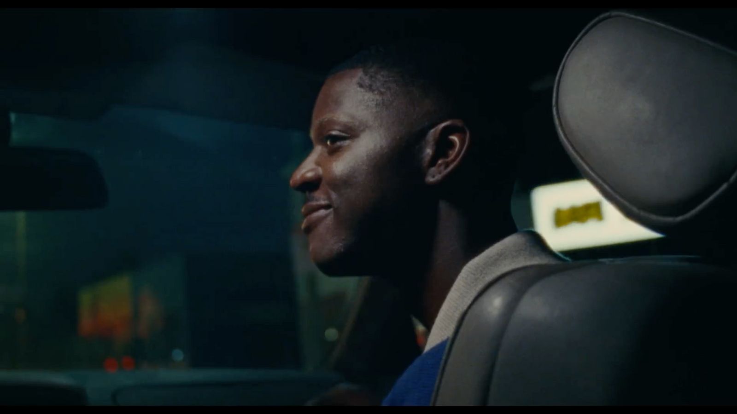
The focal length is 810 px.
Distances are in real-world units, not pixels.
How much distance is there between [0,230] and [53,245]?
5.18 feet

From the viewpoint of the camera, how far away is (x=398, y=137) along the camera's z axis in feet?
6.26

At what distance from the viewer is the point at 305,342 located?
439cm

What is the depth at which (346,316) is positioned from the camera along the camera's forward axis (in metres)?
3.25

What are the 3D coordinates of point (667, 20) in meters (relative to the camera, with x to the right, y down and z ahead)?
(0.52, -0.33, 1.42)

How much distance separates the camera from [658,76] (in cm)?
137

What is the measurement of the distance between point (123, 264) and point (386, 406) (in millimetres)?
8785

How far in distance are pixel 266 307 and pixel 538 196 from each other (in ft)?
6.63

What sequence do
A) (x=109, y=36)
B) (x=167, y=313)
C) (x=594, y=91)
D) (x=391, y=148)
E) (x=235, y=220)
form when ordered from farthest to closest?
(x=235, y=220) → (x=167, y=313) → (x=109, y=36) → (x=391, y=148) → (x=594, y=91)

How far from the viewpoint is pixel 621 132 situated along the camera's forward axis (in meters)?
1.39

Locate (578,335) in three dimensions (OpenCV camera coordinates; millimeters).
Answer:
(302, 185, 1173)

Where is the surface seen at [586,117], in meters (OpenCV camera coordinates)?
(0.39, -0.16, 1.46)

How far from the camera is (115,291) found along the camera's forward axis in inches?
261

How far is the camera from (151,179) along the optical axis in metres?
3.59

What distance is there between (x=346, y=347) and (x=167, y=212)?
1461 mm

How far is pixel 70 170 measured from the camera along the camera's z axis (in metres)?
2.44

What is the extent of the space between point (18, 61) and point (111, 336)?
300 cm

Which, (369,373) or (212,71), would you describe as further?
(369,373)

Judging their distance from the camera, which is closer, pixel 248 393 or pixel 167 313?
pixel 248 393

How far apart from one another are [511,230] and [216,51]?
45.3 inches

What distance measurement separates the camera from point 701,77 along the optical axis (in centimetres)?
134

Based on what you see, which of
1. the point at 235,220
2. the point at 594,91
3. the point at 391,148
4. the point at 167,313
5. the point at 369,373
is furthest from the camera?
the point at 235,220

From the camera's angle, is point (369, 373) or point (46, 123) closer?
point (46, 123)
